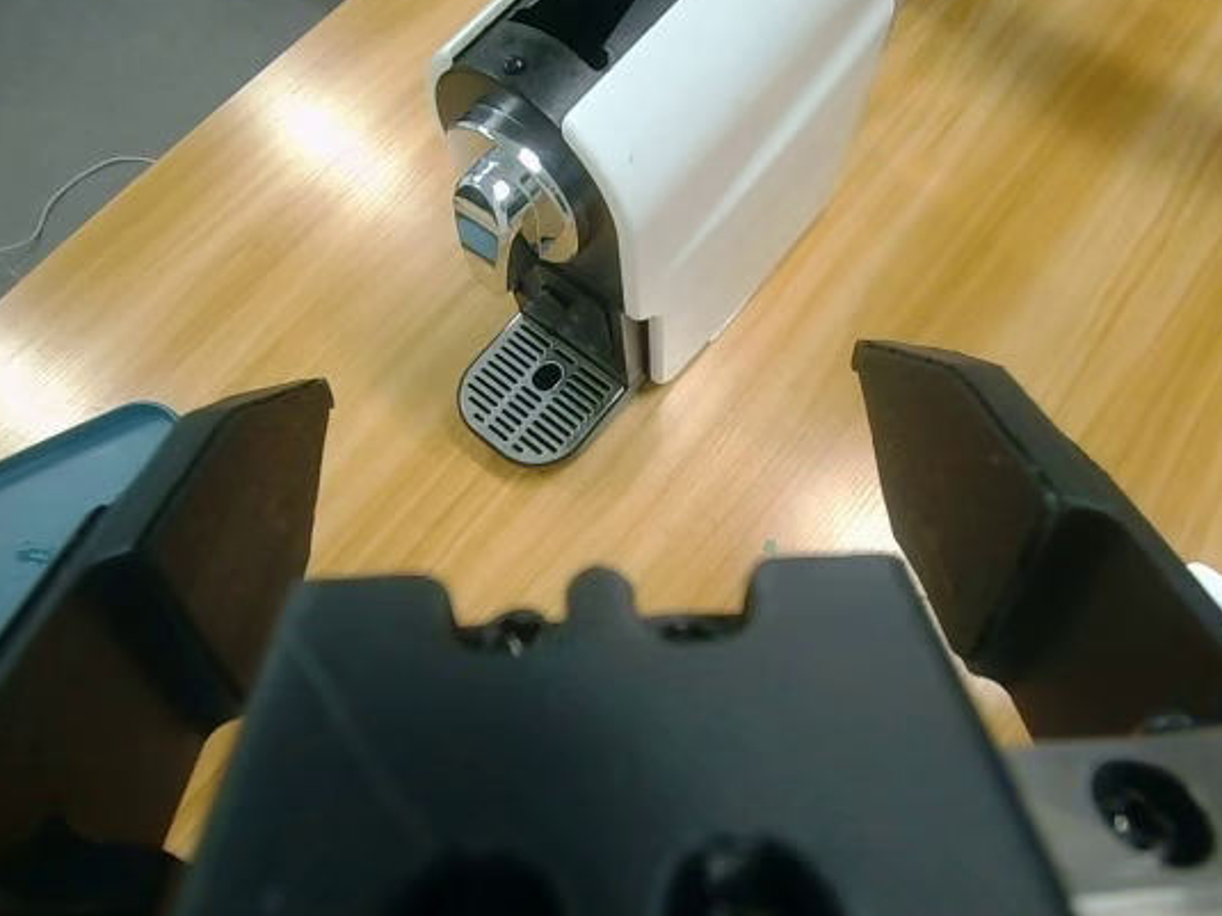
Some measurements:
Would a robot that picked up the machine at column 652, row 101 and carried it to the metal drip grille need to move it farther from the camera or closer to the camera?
Farther

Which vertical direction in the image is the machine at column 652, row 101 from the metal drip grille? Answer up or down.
Up

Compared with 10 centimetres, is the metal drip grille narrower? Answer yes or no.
Yes

